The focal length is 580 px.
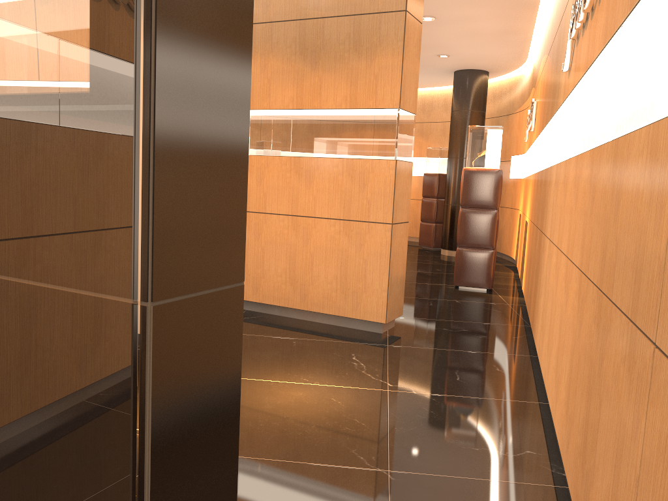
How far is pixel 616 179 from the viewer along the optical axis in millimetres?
1861

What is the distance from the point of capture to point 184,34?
4.72 ft

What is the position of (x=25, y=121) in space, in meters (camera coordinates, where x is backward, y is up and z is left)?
(-1.04, 0.23, 0.56)

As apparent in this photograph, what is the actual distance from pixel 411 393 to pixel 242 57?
2.45 m

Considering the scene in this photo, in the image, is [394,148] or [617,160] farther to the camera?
[394,148]

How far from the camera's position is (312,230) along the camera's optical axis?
16.5ft

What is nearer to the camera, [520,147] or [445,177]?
[520,147]

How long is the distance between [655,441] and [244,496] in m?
1.60

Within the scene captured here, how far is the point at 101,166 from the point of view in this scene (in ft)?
4.11

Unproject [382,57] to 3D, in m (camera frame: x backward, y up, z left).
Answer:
(-4.61, 1.54, -0.39)

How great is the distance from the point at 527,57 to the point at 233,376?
861cm

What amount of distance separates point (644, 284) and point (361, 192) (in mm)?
3463

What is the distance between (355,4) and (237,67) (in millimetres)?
3403

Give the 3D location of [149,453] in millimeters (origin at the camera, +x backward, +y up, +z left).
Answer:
(-1484, -519, 474)

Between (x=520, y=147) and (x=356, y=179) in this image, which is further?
(x=520, y=147)

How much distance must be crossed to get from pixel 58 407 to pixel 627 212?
1.56 m

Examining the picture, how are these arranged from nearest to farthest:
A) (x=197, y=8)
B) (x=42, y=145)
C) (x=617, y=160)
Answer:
(x=42, y=145)
(x=197, y=8)
(x=617, y=160)

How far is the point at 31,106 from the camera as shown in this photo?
3.46ft

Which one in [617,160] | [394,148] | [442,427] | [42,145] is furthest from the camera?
[394,148]

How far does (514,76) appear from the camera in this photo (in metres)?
10.3

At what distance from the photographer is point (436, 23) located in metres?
7.36

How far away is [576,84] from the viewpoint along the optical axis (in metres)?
3.20

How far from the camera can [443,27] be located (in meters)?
7.55
